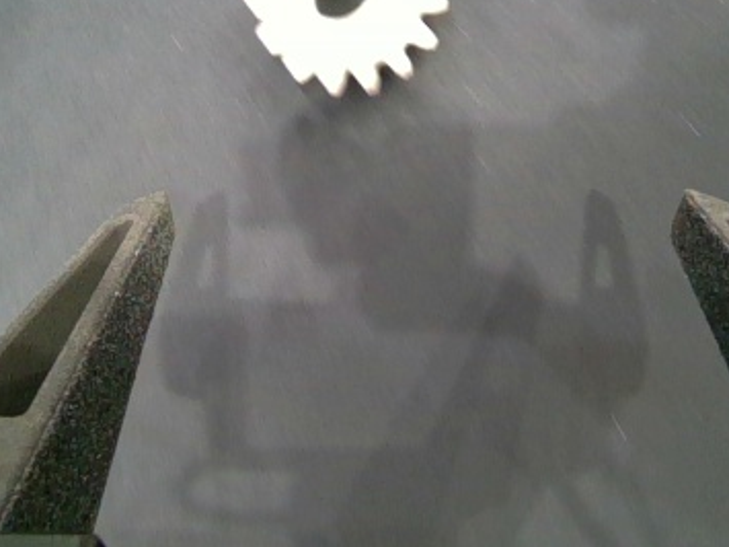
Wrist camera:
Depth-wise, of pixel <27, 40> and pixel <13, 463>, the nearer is pixel <13, 463>.
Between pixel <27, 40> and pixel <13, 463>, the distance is 136 millimetres.
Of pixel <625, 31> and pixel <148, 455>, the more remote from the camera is pixel <148, 455>.
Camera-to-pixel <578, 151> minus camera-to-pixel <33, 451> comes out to 96 millimetres.
